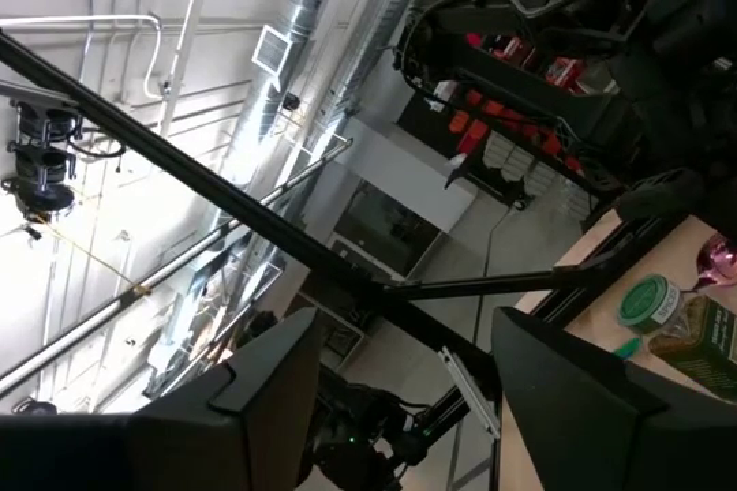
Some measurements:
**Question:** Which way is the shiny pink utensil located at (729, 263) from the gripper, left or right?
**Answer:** I'd say right.

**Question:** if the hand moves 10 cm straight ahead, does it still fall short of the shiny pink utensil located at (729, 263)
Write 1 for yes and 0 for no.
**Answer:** 1

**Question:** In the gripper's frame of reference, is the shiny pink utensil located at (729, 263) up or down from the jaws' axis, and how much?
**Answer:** The gripper should go 9.4 cm down.

